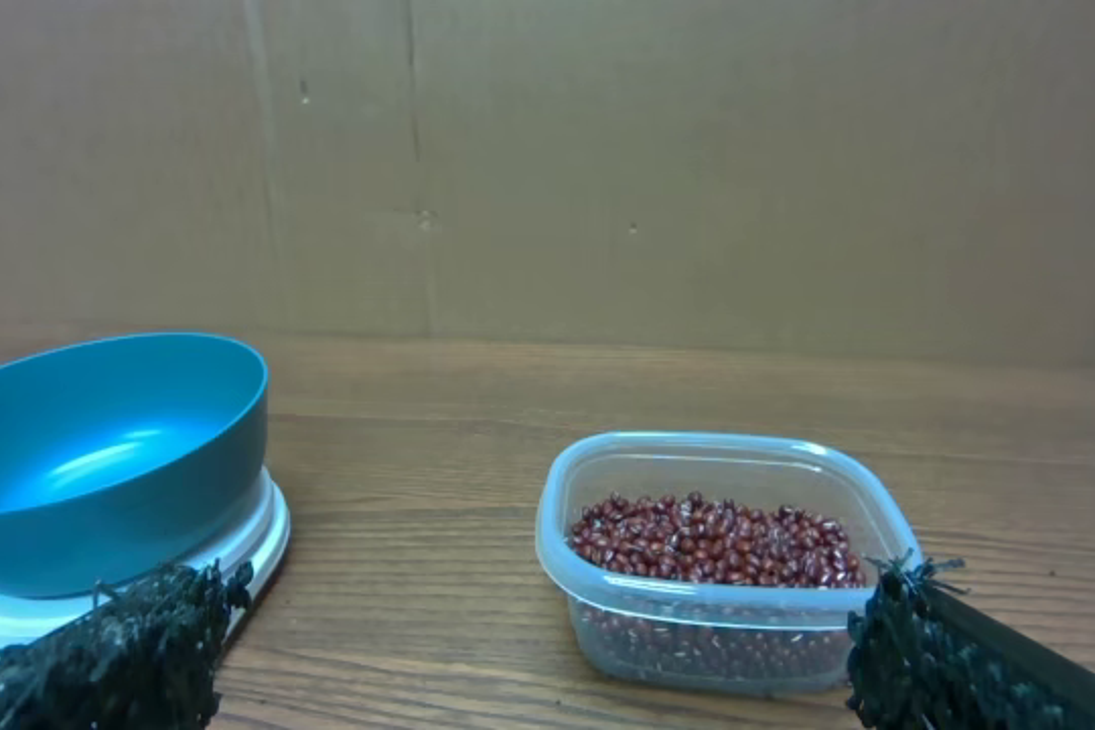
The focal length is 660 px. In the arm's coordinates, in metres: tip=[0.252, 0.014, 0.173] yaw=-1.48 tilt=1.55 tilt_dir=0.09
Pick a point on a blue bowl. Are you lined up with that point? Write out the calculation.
Blue bowl: at (88, 457)
Where the gripper would land if lowered straight down: below the picture
Gap right in the picture ≈ -0.265 m
Gap up in the picture ≈ 0.241 m
Picture right, in the arm's axes = (cos(yaw), sin(yaw)) = (cos(-1.48), sin(-1.48)) = (0.091, -0.996)
Picture up, in the arm's axes = (-sin(yaw), cos(yaw)) = (0.996, 0.091)
Move = gap right * picture right + gap up * picture up = -0.265 * (0.091, -0.996) + 0.241 * (0.996, 0.091) = (0.216, 0.286) m
Target = tip + move = (0.252, 0.014) + (0.216, 0.286) = (0.468, 0.300) m
Distance to move = sqrt(0.216^2 + 0.286^2) = 0.358 m
Lined up (within 0.02 m)? 0.358 >= 0.02, so no
